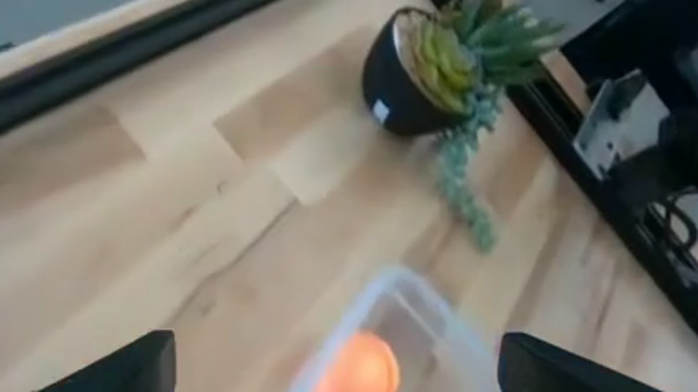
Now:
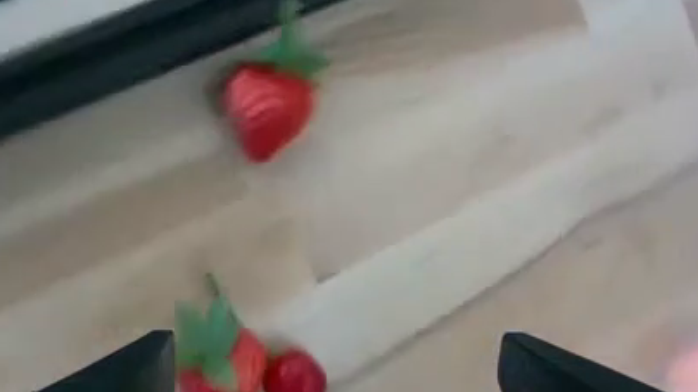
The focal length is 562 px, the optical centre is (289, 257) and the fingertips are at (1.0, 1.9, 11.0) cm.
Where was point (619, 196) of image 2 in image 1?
[217, 266]
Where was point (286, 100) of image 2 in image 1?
out of view
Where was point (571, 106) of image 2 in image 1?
[151, 213]
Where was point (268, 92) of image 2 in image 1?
out of view
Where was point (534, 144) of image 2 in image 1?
[132, 247]
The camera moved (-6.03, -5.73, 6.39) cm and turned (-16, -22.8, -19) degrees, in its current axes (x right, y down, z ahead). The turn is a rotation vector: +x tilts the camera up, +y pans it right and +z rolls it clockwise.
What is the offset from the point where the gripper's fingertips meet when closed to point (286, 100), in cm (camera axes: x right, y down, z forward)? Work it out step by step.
In image 1: out of view, so can't triangulate
Estimated depth ≈ 20.9 cm
Right of the camera = (x - centre x) × depth / focal length = (286 - 289) × 20.9 / 562 = -0.1 cm
Down from the camera = (y - centre y) × depth / focal length = (100 - 257) × 20.9 / 562 = -5.8 cm
From the fingertips = (right, down, depth) - fingertips = (-0.1, -5.8, 20.9) - (1.0, 1.9, 11.0) = (-1.1, -7.7, 9.9) cm
Between the fingers? no
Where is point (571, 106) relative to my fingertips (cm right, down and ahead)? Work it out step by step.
In image 1: (151, 213)
Lens distortion: small
With the camera's turn undone = (151, 213) rotated by (16, 22.8, 19) degrees = (425, 42)
Disparity in x = 425 - 571 = -146 px
Pixels from centre = 425 - 289 = 136 px
Depth = (focal length × move right - pixels from centre × move ahead) / disparity = (562 × (-6.03) - 136 × 6.39) / (-146) = (-3388.86 - 869.04) / (-146) = -4257.9 / (-146) = 29.2 cm
Right of the camera ≈ 14.8 cm
Down from the camera ≈ -7.9 cm
From the fingertips = (right, down, depth) - fingertips = (14.8, -7.9, 29.2) - (1.0, 1.9, 11.0) = (13.8, -9.8, 18.2) cm
Between the fingers? no
